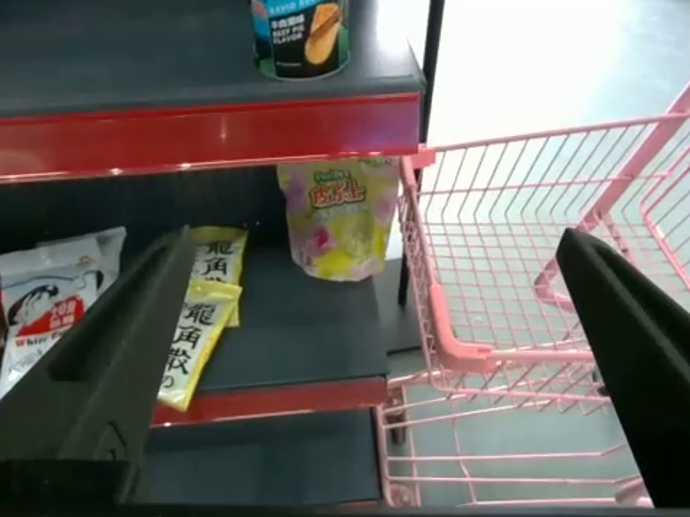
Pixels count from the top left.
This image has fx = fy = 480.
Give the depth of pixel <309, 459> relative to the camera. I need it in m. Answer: 0.925 metres
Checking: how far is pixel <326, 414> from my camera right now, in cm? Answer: 97.6 centimetres
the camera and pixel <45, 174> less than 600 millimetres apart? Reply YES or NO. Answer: YES
